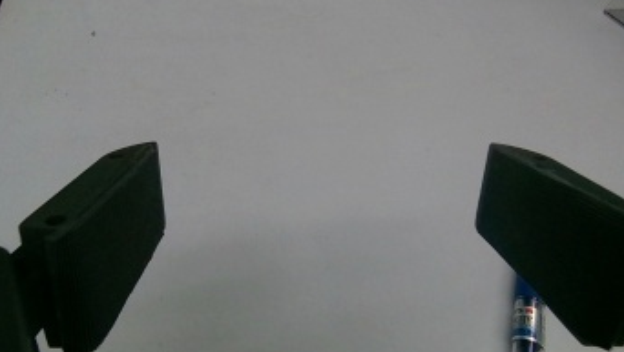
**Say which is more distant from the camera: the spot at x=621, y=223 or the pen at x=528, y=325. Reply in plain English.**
My answer is the pen at x=528, y=325.

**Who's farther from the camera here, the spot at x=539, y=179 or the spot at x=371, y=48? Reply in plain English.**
The farther one is the spot at x=371, y=48.

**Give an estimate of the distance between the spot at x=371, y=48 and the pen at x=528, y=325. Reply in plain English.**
Roughly 0.212 meters in a straight line.

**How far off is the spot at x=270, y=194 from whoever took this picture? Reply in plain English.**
0.200 meters from the camera.

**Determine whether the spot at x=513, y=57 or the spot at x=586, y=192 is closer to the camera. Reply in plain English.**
The spot at x=586, y=192 is nearer.

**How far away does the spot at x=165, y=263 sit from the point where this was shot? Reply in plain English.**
Roughly 0.168 meters from the viewpoint.

